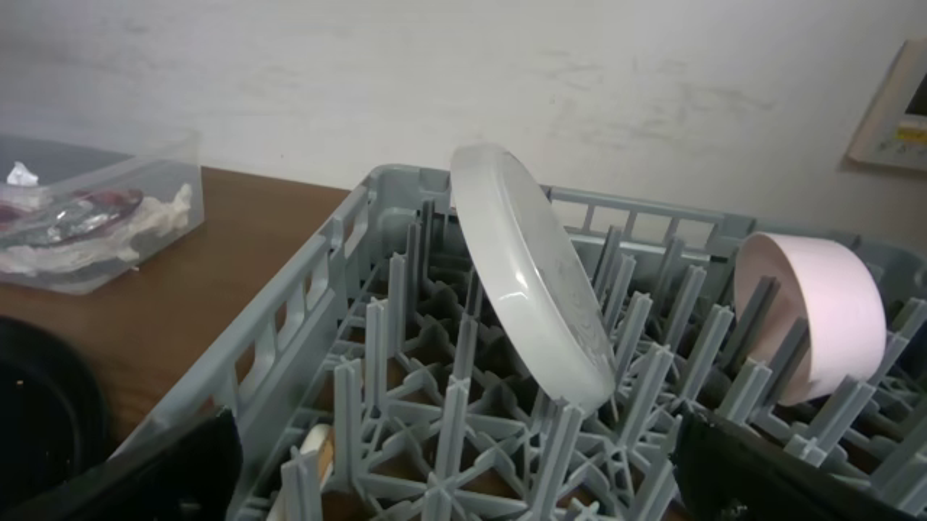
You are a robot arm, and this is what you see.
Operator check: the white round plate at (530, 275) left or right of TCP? Right.
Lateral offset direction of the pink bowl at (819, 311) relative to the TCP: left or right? Right.
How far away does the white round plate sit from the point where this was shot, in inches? 8.8 inches.
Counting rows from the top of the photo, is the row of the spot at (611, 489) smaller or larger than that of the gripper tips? Larger.
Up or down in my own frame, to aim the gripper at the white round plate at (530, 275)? Down.
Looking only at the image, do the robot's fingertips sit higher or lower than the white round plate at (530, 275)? Lower.
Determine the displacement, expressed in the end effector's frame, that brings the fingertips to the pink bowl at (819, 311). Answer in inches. Right: 8.3 inches, down: 2.8 inches, forward: 6.6 inches.
